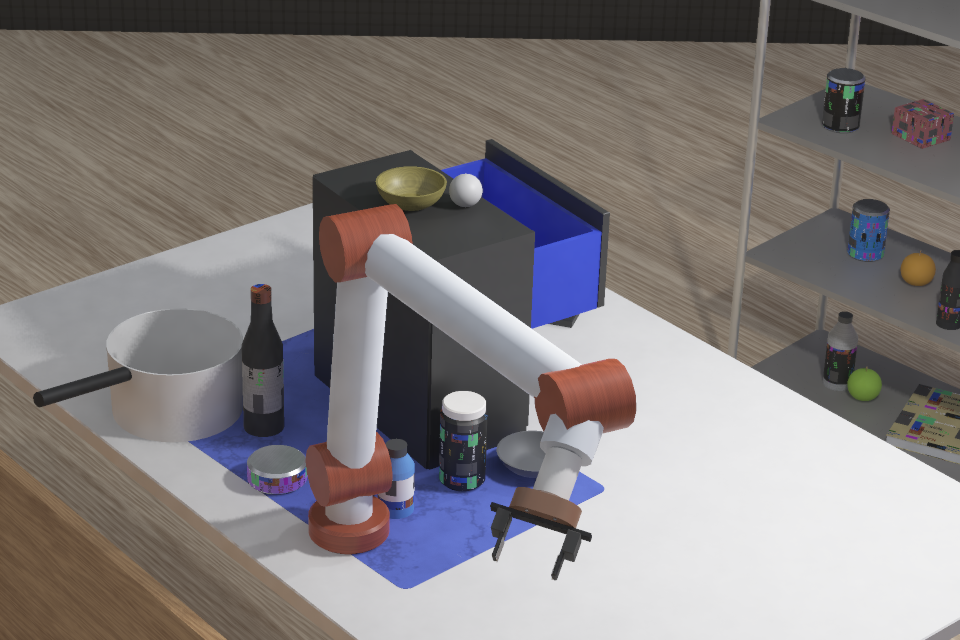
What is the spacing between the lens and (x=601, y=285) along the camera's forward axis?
10.781 feet

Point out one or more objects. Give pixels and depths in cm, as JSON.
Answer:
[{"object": "bowl", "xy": [411, 187], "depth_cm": 324.2}, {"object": "can", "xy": [276, 469], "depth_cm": 315.2}]

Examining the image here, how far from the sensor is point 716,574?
302.0 centimetres

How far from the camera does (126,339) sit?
3.360 meters

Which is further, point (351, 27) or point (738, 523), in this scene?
point (351, 27)

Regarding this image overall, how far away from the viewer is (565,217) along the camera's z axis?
129.79 inches

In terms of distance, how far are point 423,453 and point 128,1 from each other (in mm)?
3383

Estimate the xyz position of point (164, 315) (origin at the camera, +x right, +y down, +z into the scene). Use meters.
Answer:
(-0.477, -0.007, 3.386)

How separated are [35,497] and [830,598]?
1050 mm

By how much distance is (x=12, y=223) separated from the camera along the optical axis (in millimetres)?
5270

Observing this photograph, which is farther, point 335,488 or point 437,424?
point 437,424

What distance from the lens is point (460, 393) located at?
10.358 ft

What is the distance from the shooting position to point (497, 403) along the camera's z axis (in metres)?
3.249

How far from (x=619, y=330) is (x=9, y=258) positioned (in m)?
1.998

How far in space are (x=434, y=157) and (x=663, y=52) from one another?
3.195 feet

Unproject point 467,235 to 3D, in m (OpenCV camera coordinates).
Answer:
(-0.017, -0.118, 3.134)

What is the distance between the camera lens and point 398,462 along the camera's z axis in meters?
3.079
